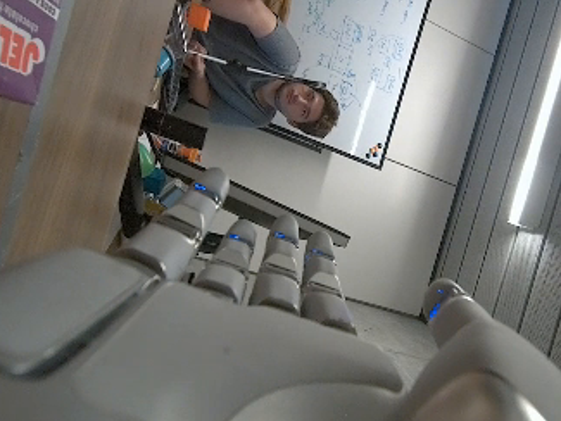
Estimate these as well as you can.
the spot at pixel (473,61) observed depth (m): 2.3
the spot at pixel (373,240) observed depth (m): 2.4
the spot at pixel (361,69) observed depth (m): 2.1
the spot at pixel (392,318) observed depth (m): 2.4
